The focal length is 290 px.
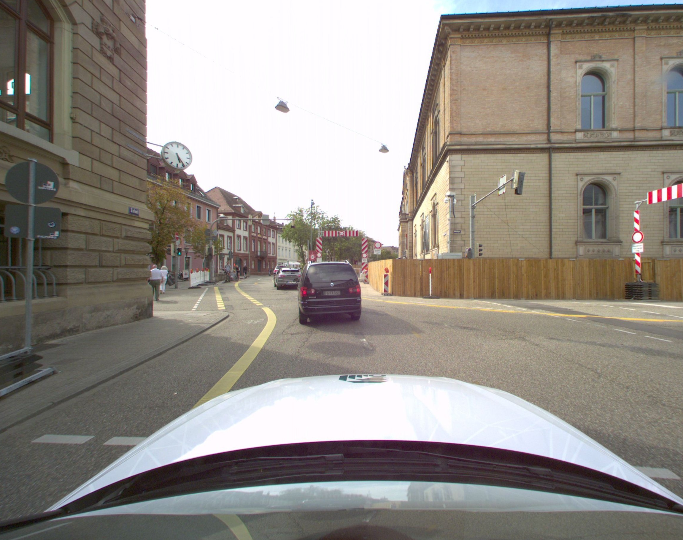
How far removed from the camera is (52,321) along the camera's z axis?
20.9ft

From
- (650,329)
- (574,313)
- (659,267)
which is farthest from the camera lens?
(659,267)

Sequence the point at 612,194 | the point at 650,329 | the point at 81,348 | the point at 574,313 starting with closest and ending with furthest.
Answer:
the point at 81,348 < the point at 650,329 < the point at 574,313 < the point at 612,194

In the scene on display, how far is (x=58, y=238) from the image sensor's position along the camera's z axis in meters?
4.46

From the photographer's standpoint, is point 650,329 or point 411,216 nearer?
point 650,329

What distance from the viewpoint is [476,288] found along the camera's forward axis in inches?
553

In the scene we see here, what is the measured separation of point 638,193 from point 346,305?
22791mm

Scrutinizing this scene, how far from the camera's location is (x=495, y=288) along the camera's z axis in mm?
13947

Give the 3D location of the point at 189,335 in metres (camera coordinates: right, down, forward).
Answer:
(-3.48, 1.49, 6.88)

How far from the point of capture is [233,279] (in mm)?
29328

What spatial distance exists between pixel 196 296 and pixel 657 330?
18.5 metres

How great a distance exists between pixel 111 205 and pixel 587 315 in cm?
1424

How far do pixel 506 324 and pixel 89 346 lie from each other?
31.2 ft

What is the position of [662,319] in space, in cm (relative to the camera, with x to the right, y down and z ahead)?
(988, 151, 827)

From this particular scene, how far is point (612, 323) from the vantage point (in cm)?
778

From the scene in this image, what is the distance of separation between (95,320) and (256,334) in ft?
12.9

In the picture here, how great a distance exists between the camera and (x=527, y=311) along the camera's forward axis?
9654 mm

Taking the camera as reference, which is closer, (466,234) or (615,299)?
(615,299)

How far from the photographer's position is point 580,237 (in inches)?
715

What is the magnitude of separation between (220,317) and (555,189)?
841 inches

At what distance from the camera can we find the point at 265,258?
6240 centimetres

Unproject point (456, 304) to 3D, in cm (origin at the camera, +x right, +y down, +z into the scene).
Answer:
(472, 138, 1146)

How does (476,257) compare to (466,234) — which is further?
(466,234)
